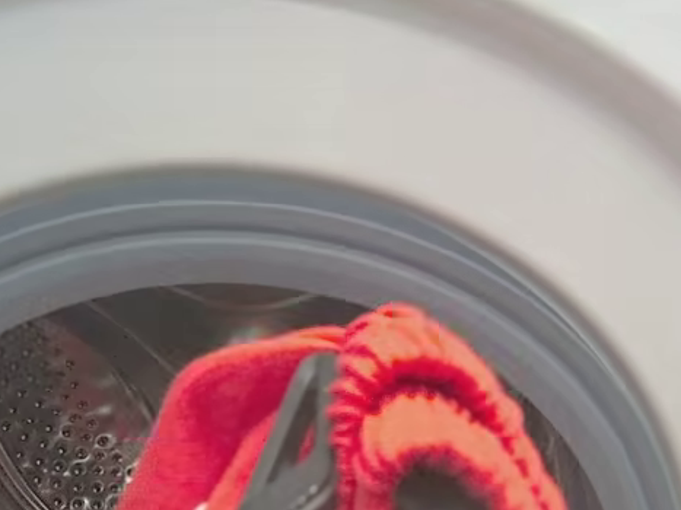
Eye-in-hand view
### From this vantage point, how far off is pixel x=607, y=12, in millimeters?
187 mm

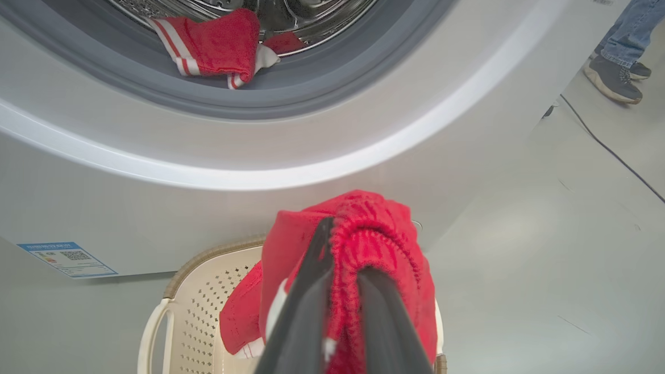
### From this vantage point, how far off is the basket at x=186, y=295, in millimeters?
307 mm

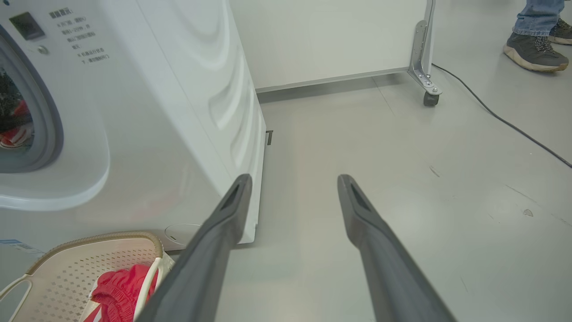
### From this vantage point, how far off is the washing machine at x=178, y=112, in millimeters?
257 mm

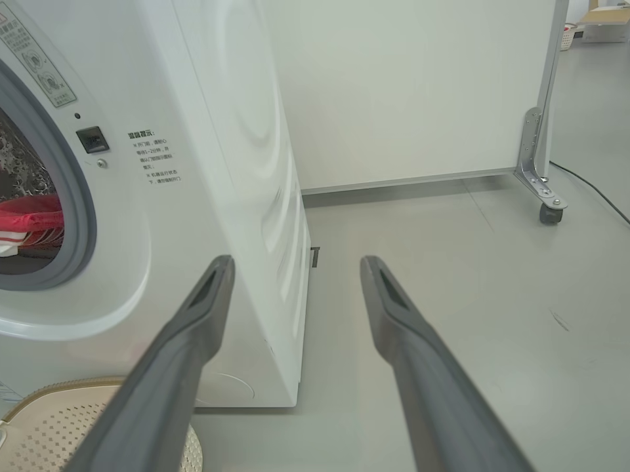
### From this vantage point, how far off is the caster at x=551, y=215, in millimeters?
774 mm

